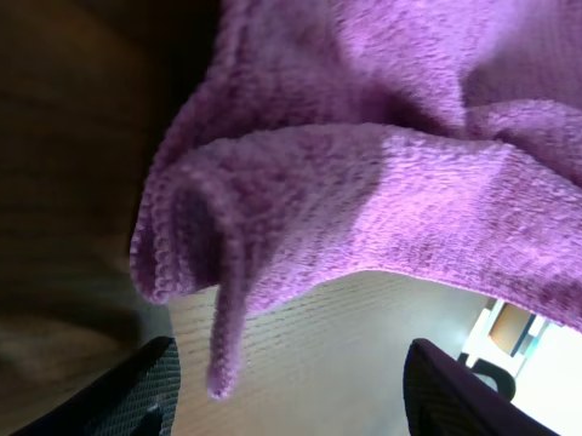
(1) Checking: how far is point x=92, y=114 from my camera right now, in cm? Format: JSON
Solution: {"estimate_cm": 6.4}
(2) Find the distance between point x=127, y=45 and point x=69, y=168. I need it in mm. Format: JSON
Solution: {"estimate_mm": 22}
